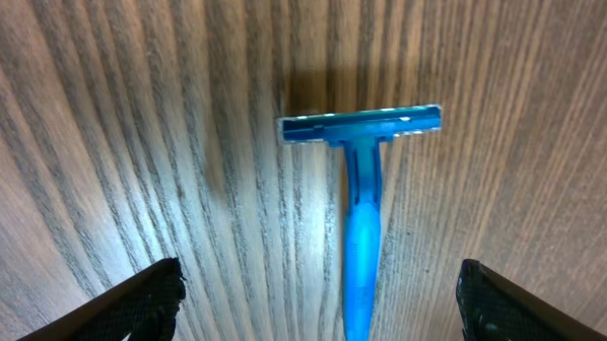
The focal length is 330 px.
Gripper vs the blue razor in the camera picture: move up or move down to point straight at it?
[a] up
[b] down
a
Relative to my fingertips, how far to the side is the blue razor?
right by 1.0 cm
